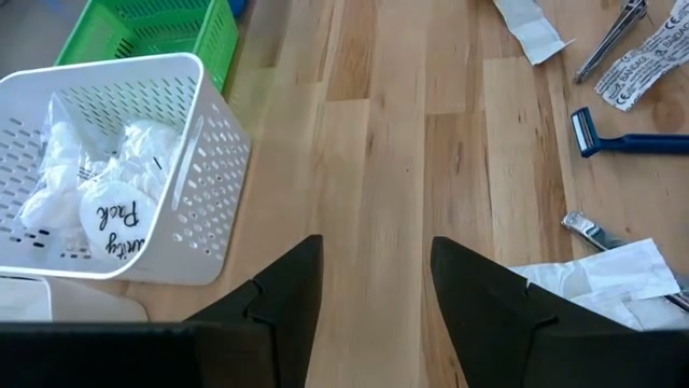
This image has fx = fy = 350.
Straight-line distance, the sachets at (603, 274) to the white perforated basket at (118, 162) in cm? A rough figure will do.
31 centimetres
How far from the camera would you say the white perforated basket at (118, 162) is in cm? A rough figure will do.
24 centimetres
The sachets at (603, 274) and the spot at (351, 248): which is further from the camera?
the spot at (351, 248)
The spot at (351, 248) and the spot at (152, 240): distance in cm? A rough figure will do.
12 centimetres
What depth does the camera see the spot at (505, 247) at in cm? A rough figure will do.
21 centimetres
